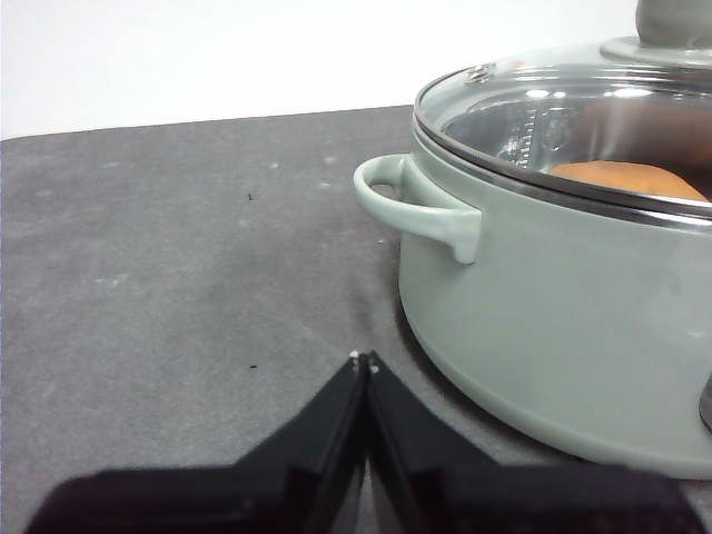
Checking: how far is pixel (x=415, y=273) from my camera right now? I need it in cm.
26.4 cm.
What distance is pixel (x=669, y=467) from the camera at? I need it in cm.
20.3 cm.
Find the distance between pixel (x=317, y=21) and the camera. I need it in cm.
70.3 cm.
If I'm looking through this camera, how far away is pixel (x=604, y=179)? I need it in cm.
26.7 cm.
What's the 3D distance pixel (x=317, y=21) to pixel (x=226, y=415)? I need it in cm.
60.3 cm.
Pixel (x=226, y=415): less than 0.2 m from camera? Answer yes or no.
No.
